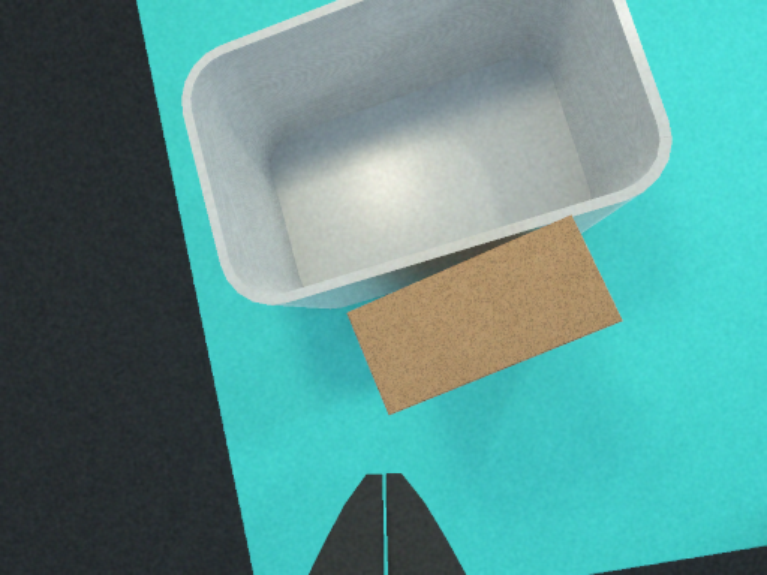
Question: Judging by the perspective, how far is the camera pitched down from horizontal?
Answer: 81°.

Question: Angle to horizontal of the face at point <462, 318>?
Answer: 0°.

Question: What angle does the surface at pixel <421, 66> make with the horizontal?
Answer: 90°.

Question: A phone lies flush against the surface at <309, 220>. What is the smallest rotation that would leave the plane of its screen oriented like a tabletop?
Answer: 0°.

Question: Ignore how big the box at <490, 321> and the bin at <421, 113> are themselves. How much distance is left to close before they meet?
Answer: 6mm.

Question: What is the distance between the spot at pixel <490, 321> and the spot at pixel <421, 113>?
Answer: 292mm.

